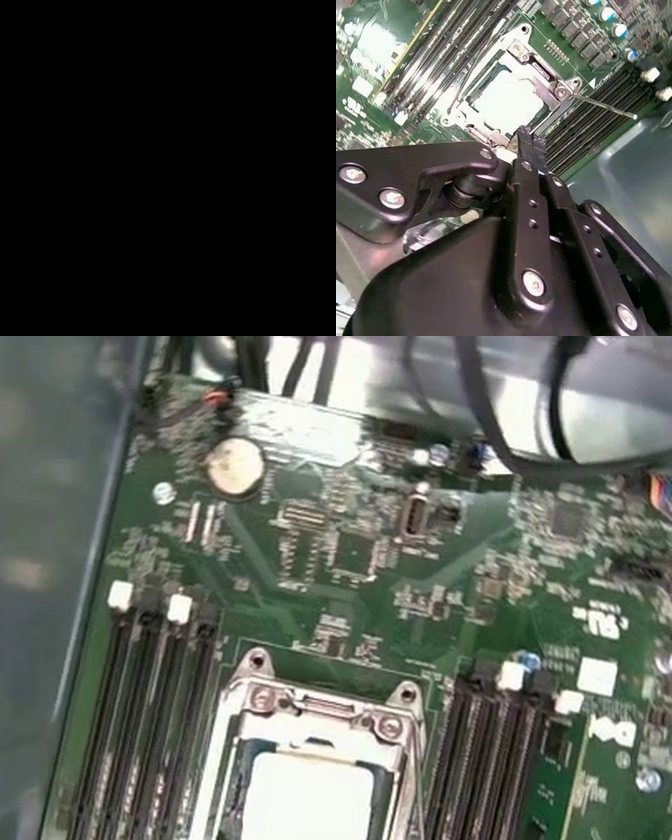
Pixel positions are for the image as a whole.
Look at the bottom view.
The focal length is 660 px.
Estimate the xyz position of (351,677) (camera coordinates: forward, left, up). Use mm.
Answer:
(239, -5, -33)

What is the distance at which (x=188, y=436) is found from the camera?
0.240m

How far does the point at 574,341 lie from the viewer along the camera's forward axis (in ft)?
0.873

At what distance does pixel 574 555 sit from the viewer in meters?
0.252

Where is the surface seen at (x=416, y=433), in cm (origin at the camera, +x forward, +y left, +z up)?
(24.5, -2.8, 5.5)

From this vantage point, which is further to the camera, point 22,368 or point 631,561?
point 631,561

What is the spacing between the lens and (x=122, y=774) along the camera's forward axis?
0.225m

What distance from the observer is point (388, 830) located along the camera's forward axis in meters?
0.234

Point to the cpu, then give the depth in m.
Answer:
[311, 812], 0.225 m

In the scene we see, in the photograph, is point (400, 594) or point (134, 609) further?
point (400, 594)

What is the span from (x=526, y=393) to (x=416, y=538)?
0.249 ft

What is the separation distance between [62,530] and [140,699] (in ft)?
0.223

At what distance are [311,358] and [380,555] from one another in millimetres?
83

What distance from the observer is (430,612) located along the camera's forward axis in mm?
244

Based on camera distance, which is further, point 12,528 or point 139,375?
point 139,375

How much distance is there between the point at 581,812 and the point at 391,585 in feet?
0.354

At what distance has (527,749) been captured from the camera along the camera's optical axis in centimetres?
23.9

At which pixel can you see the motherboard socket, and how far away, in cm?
[325,707], 23.2 cm

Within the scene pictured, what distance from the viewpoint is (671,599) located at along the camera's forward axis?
0.254 m
